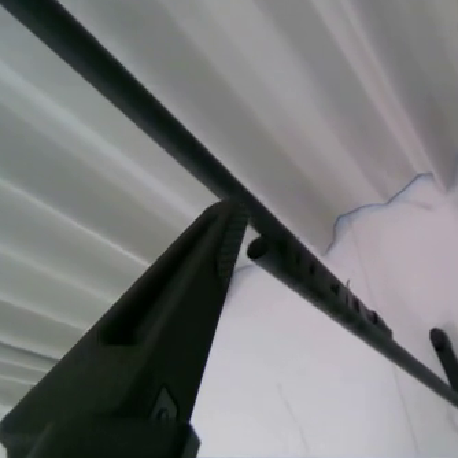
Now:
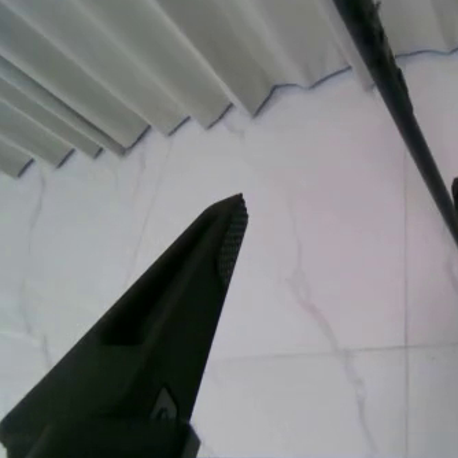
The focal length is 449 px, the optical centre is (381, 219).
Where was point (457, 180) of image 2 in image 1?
[433, 331]
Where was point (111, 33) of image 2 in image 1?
[67, 277]
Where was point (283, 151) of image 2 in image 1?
[258, 335]
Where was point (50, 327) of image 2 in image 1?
out of view
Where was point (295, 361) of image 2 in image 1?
out of view
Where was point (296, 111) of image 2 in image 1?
[260, 291]
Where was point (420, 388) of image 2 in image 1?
out of view
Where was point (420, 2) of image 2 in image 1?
[350, 173]
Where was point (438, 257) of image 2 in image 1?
[438, 411]
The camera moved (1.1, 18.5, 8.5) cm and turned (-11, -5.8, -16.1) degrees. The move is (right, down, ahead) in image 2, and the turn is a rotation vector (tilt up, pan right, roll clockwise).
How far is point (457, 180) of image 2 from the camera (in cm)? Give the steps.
In image 1: (433, 331)
Lens distortion: small
Corrected for the turn = (433, 331) rotated by (11, 5.8, 16.1) degrees = (456, 261)
Parallax in y = 261 - 180 = 81 px
Pixels from centre = 261 - 219 = 42 px
Depth = (focal length * move down - pixels from centre * move ahead) / parallax = (449 * 18.5 - 42 * 8.5) / 81 = (8306.5 - 357) / 81 = 7949.5 / 81 = 98.1 cm
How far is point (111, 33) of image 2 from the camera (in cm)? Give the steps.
In image 1: (67, 277)
Lens distortion: too large to triangulate
Depth by eye ≈ 112.4 cm
